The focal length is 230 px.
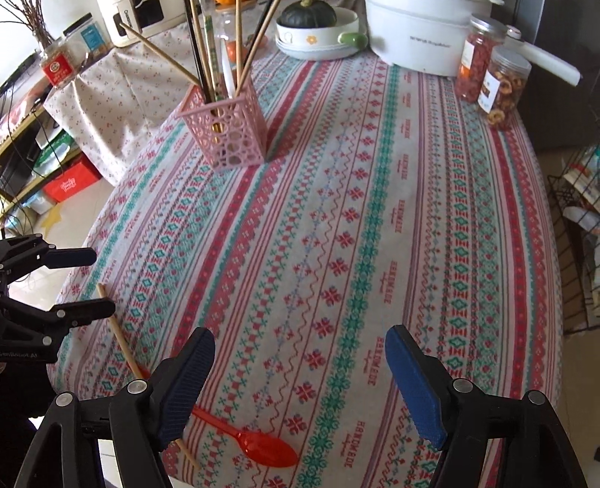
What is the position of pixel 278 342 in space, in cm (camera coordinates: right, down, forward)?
(-2.0, 7.7, 22.9)

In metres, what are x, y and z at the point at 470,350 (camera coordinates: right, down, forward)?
(0.146, 0.085, 0.196)

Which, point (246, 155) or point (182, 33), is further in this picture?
point (182, 33)

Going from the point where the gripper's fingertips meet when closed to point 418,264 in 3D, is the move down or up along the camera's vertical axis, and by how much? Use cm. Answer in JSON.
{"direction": "up", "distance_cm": 2.5}

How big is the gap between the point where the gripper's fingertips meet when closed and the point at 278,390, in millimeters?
112

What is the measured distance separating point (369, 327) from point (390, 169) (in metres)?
0.180

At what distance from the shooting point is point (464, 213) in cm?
25.9

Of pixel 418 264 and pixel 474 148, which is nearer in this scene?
pixel 418 264

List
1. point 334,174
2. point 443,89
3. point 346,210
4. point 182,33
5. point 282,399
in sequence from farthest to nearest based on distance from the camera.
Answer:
1. point 182,33
2. point 443,89
3. point 334,174
4. point 346,210
5. point 282,399

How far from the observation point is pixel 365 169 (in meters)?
0.301

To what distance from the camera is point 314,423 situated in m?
0.192

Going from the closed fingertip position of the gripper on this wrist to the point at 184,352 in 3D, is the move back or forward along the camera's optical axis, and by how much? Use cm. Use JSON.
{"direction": "back", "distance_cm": 3.8}

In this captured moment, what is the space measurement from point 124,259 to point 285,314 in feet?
0.703

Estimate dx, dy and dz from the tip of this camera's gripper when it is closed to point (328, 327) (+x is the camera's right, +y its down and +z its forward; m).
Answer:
(0.022, 0.027, 0.100)

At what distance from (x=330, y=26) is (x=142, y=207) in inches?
17.14

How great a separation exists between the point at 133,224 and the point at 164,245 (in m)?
0.072

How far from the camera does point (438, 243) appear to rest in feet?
0.817

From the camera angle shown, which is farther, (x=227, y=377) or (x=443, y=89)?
(x=443, y=89)

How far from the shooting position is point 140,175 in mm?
352

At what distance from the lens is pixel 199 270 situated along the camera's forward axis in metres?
0.271

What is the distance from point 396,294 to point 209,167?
27.2cm

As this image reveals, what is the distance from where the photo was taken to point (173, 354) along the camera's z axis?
233 mm

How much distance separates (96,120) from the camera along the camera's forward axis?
55.9cm

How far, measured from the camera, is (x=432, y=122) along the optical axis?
324 millimetres

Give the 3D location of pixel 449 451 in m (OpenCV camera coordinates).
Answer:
(0.038, 0.051, 0.050)

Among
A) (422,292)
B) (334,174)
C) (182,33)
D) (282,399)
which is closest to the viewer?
(282,399)

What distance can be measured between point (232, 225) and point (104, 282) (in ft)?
0.600
